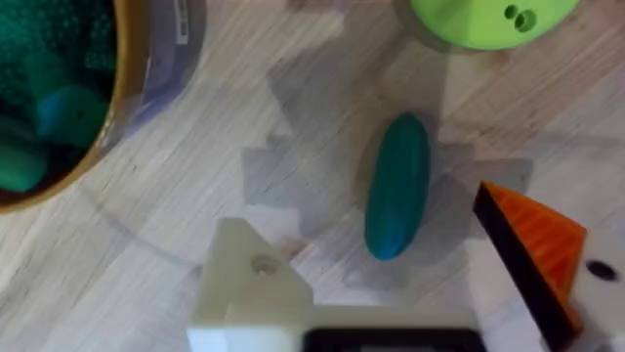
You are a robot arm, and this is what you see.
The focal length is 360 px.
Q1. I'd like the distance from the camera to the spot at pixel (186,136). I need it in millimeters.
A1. Approximately 214 millimeters.

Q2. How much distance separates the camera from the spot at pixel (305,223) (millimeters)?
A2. Approximately 237 millimeters.

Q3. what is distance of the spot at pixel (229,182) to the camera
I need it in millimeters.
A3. Approximately 226 millimeters.

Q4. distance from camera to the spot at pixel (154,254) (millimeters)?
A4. Approximately 248 millimeters.

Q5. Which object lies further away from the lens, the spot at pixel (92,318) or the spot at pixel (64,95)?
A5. The spot at pixel (92,318).

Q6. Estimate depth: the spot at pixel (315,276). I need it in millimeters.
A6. Approximately 253 millimeters.

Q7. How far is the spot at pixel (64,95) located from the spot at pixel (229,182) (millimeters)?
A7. Approximately 117 millimeters.

